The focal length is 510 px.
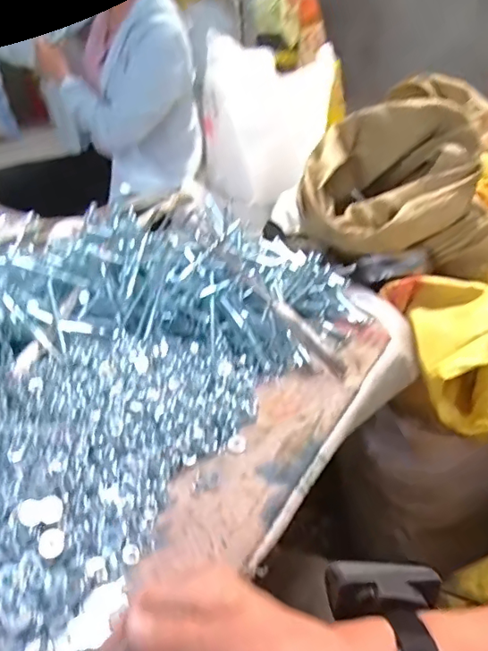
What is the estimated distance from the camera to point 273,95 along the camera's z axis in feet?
4.153

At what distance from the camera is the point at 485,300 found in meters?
0.613

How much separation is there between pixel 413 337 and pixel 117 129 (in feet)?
3.189

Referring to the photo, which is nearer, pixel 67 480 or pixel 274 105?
pixel 67 480

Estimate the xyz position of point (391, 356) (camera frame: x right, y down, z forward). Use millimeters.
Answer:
(171, 36, 595)

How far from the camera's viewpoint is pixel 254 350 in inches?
23.98

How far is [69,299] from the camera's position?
25.28 inches

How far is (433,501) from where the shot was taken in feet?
2.773

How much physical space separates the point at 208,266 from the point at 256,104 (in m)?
0.805

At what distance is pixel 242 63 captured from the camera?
129.8cm

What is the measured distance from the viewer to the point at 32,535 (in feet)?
1.374

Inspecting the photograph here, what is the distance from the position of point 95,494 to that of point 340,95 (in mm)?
2548

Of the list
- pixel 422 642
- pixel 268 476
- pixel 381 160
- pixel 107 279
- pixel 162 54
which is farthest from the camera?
pixel 162 54

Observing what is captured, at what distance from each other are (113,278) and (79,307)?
0.054 meters

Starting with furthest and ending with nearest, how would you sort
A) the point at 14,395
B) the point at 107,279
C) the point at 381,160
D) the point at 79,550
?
1. the point at 381,160
2. the point at 107,279
3. the point at 14,395
4. the point at 79,550

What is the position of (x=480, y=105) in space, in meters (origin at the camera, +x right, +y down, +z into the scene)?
(0.453, -0.422, 0.983)

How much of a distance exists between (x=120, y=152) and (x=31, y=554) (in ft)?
3.592

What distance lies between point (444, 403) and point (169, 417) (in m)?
0.316

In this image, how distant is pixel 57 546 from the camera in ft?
1.371

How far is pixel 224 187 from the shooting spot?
143.7 cm

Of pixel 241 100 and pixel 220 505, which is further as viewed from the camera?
pixel 241 100

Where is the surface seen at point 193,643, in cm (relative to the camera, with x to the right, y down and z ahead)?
(-2.7, 16.7, 27.0)

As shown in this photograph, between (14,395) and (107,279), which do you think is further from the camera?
(107,279)
